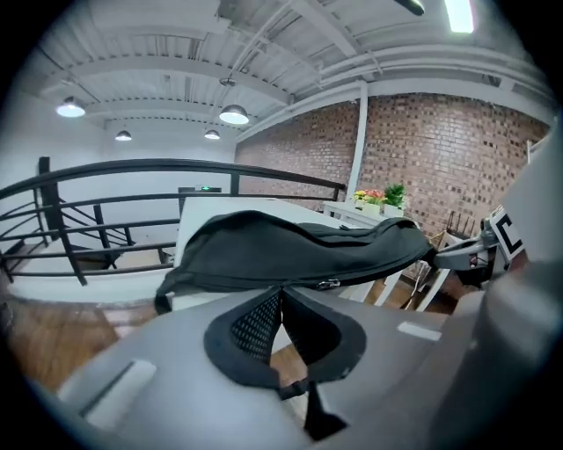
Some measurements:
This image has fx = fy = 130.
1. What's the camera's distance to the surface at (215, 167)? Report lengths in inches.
32.5
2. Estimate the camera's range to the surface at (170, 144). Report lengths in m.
3.744
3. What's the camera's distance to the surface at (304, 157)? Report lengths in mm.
2463
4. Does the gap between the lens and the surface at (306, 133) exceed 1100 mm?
yes
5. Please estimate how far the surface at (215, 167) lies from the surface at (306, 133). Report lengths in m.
2.289
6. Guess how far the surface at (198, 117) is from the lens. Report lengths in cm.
366.4
